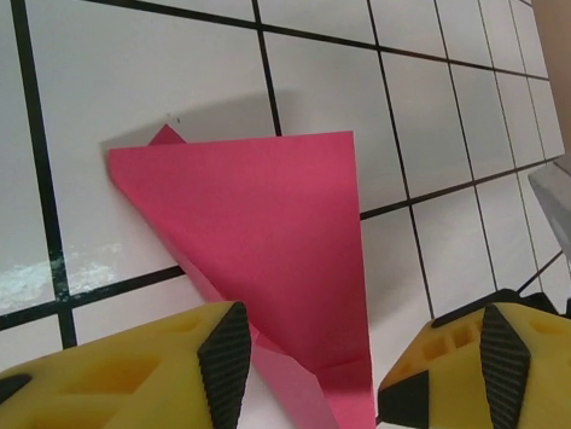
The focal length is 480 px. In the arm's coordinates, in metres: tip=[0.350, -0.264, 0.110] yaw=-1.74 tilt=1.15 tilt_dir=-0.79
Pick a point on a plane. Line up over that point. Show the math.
Plane: at (278, 232)
Spot straight below the gripper: (117, 327)
Error right in the image ~ 0.055 m
Error up in the image ~ 0.038 m
Image right, in the arm's axes = (cos(yaw), sin(yaw)) = (cos(-1.74), sin(-1.74)) = (-0.168, -0.986)
Image up, in the arm's axes = (-sin(yaw), cos(yaw)) = (0.986, -0.168)
Move = error right * image right + error up * image up = 0.055 * (-0.168, -0.986) + 0.038 * (0.986, -0.168) = (0.028, -0.061) m
New position = tip + move = (0.350, -0.264) + (0.028, -0.061) = (0.378, -0.325) m
Distance to move = sqrt(0.028**2 + (-0.061)**2) = 0.067 m
Lined up before moving (within 0.02 m)? 0.067 >= 0.02, so no
